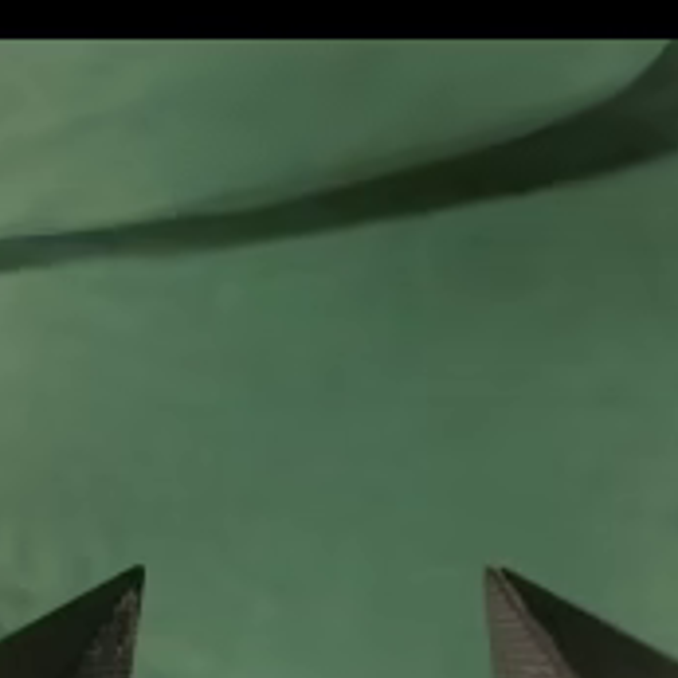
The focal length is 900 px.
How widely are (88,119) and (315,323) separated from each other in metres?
0.11

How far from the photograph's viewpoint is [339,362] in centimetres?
27.3

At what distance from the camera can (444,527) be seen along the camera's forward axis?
0.872 feet

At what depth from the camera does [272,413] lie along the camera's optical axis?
293mm

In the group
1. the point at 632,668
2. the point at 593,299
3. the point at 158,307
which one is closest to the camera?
the point at 632,668

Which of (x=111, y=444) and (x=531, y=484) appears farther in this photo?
(x=111, y=444)

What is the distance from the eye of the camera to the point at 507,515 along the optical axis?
0.830 ft

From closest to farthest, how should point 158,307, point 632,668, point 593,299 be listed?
point 632,668 → point 593,299 → point 158,307

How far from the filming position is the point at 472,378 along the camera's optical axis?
0.25 m

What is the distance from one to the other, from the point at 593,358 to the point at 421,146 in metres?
0.07

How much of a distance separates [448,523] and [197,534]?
10.7 cm

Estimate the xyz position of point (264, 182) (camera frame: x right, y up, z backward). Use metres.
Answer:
(-0.022, 0.047, -0.274)

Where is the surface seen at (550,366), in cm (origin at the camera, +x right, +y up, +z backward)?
(5.5, -0.7, -23.6)

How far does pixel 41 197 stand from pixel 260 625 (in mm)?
176

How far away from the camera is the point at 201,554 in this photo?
1.078 feet

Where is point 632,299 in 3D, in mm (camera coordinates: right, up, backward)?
(71, 9, -220)

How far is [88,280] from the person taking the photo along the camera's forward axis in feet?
1.08

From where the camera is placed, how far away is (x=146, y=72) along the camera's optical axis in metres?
0.29

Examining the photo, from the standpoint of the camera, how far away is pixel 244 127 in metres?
0.27

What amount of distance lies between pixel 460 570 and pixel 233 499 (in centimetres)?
8.8

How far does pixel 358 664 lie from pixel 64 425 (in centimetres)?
15.1

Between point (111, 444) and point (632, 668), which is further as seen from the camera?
point (111, 444)
